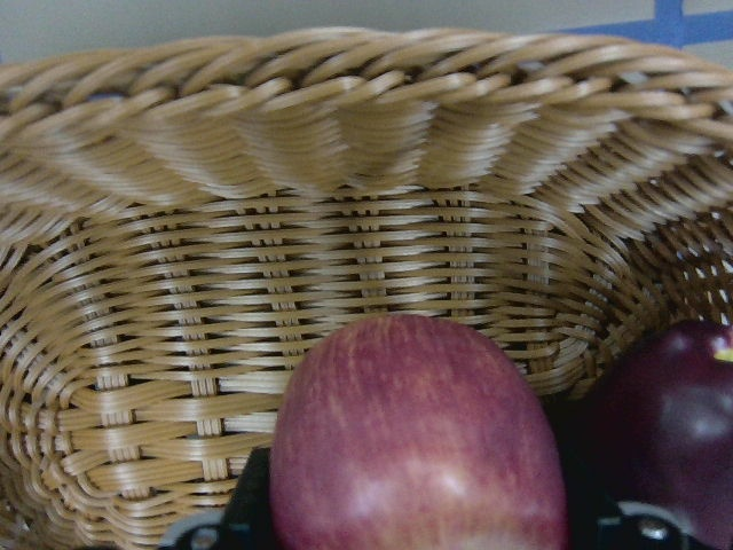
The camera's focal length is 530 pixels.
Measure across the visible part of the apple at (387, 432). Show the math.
Physical span ≈ 7.2 cm
Endpoints: (275, 432), (552, 432)
Span in pixels = 552 − 275 = 277 px
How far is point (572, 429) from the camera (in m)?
0.17
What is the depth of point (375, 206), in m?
0.18
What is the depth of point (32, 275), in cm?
18.0
